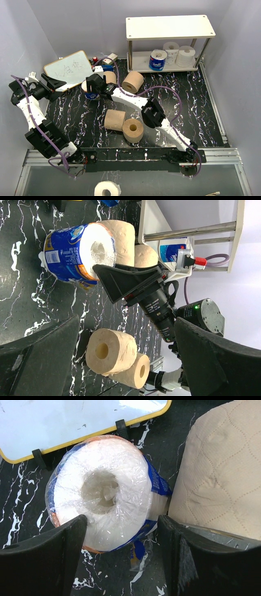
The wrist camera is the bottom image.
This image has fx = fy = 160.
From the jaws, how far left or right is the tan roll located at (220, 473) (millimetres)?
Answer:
78 millimetres to the right
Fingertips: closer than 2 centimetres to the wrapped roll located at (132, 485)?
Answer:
no
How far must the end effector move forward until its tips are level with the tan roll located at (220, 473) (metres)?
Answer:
0.011 metres
